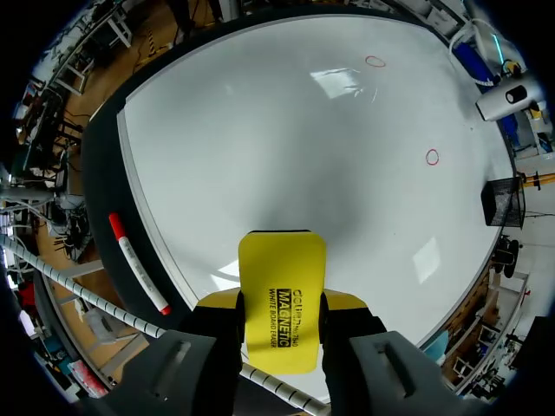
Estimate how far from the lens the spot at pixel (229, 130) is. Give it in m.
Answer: About 0.17 meters from the camera.
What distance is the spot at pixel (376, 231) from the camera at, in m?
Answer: 0.17 meters, roughly.
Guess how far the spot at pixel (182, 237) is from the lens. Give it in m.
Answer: 0.17 meters from the camera.
